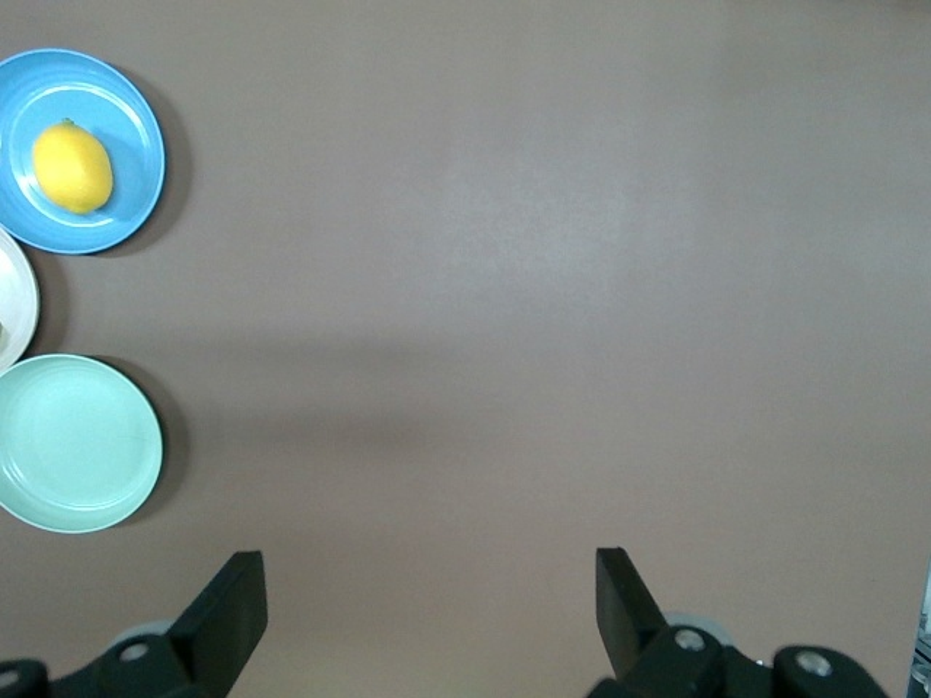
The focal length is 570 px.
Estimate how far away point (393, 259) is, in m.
0.611
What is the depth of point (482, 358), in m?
0.628
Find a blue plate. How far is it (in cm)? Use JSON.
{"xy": [50, 86], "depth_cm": 56.8}
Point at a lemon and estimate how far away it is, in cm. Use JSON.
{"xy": [73, 167], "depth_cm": 52.6}
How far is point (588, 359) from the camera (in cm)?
63.2
